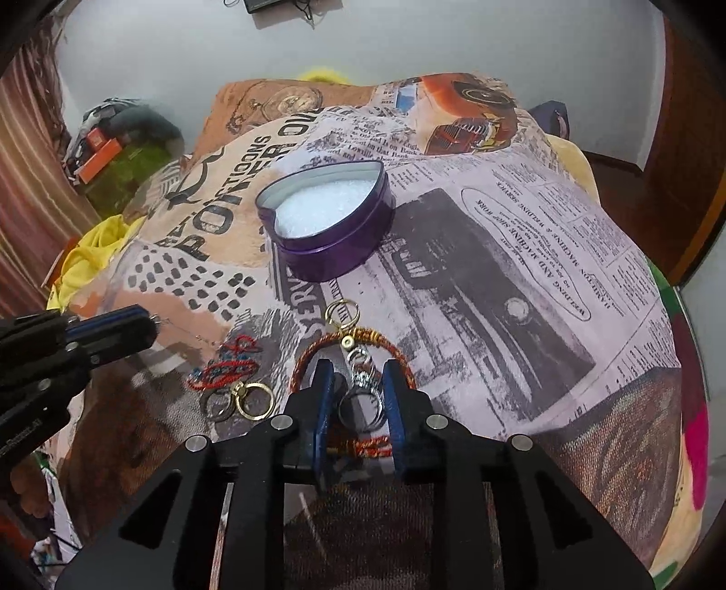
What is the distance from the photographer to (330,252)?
156 millimetres

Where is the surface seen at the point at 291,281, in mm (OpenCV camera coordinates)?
(-40, -12, 176)

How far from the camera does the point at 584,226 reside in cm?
15.3

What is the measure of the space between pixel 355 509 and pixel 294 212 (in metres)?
0.169

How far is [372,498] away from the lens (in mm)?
90

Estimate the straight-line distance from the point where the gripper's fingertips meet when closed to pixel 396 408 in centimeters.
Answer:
4.7

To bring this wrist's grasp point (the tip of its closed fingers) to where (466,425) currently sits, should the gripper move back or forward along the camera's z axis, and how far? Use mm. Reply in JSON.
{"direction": "back", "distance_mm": 31}

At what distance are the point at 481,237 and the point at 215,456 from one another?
0.574ft

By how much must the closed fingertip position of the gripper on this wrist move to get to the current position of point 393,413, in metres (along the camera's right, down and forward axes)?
(0.011, 0.000, -0.045)

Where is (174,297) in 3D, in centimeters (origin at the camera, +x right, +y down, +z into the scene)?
(-12.8, -0.2, 17.1)

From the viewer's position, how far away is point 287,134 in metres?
0.301

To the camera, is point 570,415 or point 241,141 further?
point 241,141

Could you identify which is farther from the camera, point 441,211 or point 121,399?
point 441,211

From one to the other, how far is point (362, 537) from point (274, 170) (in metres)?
0.279

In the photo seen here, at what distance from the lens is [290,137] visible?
0.297 m

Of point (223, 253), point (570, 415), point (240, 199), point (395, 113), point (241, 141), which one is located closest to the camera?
point (570, 415)

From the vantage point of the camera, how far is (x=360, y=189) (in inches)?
7.27

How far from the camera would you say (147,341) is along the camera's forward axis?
4.39 inches

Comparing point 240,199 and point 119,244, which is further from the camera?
point 119,244

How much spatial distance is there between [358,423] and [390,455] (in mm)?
20

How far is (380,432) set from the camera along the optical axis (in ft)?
0.352

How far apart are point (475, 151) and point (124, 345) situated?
342mm

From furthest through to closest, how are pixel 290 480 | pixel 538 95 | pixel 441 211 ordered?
pixel 538 95 > pixel 441 211 > pixel 290 480

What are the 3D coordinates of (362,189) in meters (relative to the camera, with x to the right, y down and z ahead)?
(0.006, -0.076, 0.184)

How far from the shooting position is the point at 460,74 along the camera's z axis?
483 mm

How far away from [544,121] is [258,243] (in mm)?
1348

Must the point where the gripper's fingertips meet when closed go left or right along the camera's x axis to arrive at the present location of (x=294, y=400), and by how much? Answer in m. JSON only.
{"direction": "left", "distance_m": 0.021}
